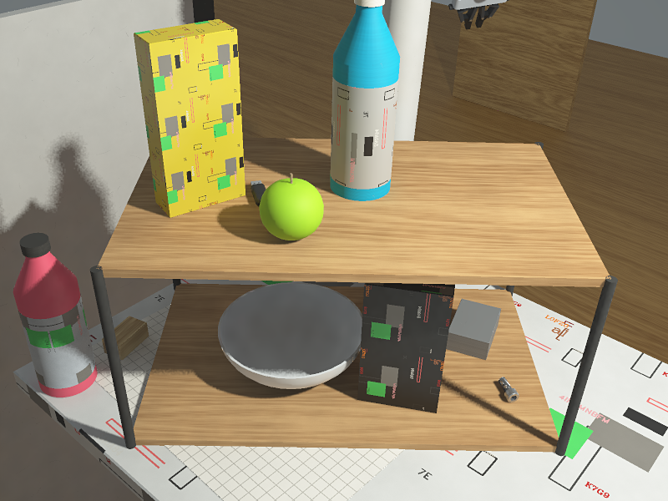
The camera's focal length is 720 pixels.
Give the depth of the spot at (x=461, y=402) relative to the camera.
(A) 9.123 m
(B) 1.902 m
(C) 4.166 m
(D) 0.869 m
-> (D) 0.869 m
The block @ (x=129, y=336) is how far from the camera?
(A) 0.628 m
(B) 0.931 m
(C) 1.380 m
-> (B) 0.931 m
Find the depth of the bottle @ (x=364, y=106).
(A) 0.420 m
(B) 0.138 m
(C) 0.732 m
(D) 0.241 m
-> (C) 0.732 m
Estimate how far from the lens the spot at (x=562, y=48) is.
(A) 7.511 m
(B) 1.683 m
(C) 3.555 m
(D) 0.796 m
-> (C) 3.555 m
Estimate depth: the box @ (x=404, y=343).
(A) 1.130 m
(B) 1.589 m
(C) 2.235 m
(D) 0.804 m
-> (D) 0.804 m
